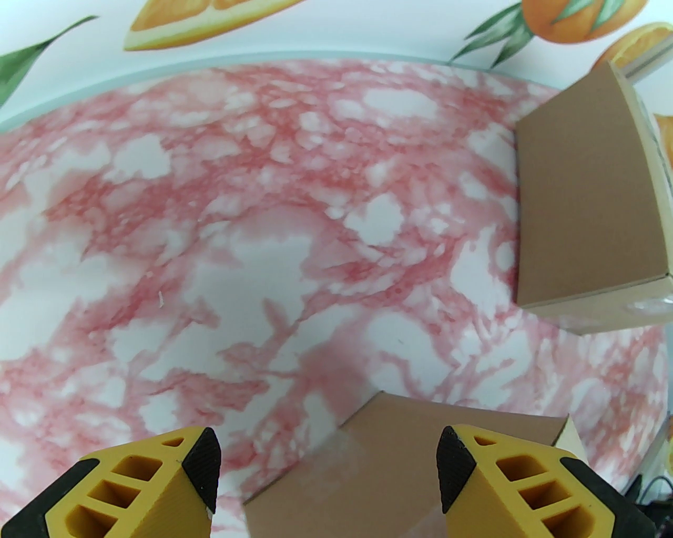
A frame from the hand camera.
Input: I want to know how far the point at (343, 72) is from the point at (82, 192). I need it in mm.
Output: approx. 255 mm
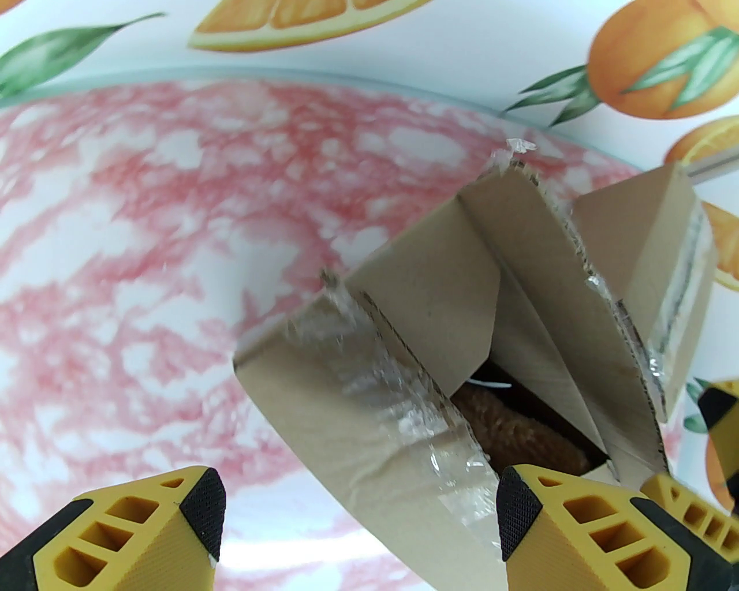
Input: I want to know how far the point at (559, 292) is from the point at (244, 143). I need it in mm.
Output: approx. 289 mm
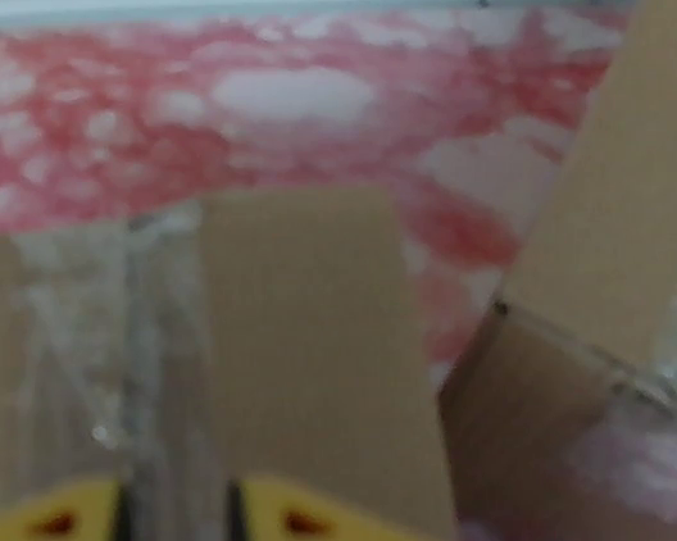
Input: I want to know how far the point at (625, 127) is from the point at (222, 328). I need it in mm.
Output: approx. 125 mm
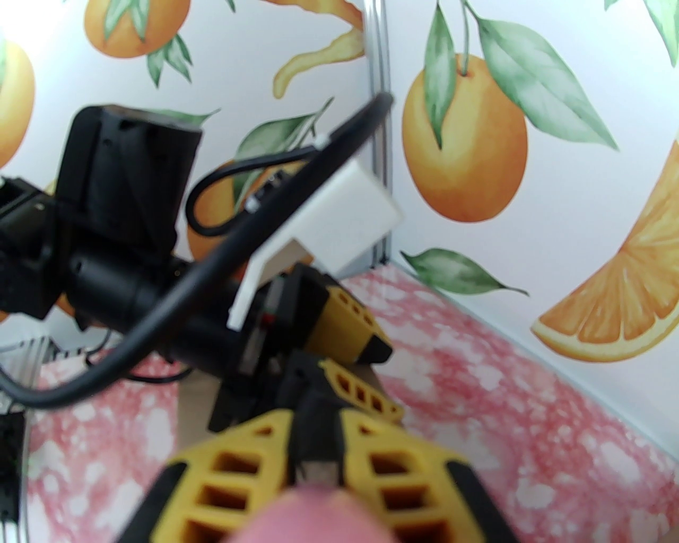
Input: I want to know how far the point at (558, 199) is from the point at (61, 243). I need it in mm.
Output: approx. 503 mm
